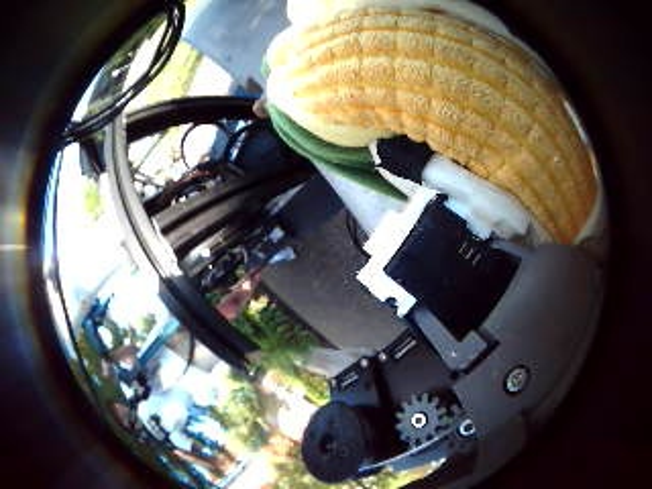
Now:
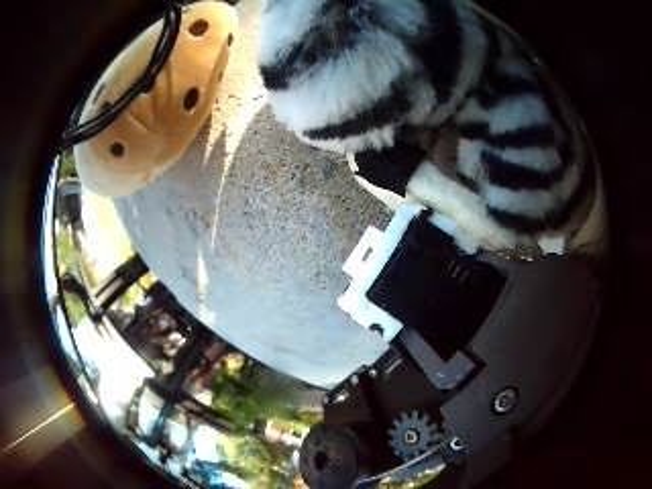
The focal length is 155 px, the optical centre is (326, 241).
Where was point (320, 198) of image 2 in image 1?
moved
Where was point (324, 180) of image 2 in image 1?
moved
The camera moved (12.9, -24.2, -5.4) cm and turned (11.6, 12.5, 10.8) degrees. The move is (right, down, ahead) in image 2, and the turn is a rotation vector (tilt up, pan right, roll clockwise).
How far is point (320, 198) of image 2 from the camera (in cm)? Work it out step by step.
Match in image 1: it moved, so can't triangulate
Estimated depth ≈ 8.9 cm
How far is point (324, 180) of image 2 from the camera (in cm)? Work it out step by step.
Match in image 1: it moved, so can't triangulate
Estimated depth ≈ 8.4 cm
